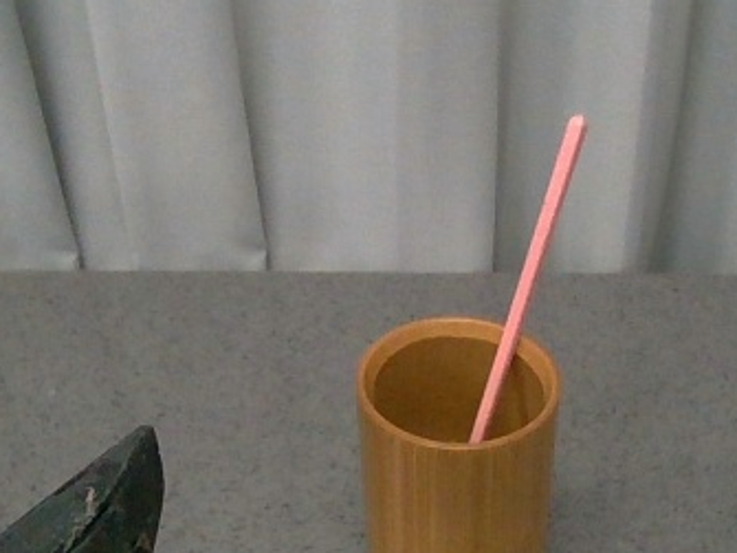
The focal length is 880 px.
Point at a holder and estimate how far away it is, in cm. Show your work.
Location: (456, 496)
Edges: (366, 489), (551, 489)
Size in pixels = 551 - 366 = 185 px
Real size: about 7.5 cm
Distance from the camera = focal length * real size / size in pixels = 880 * 7.5 / 185 = 35.7 cm
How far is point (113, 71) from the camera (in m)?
0.57
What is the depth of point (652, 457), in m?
0.49
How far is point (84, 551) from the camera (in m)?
0.08
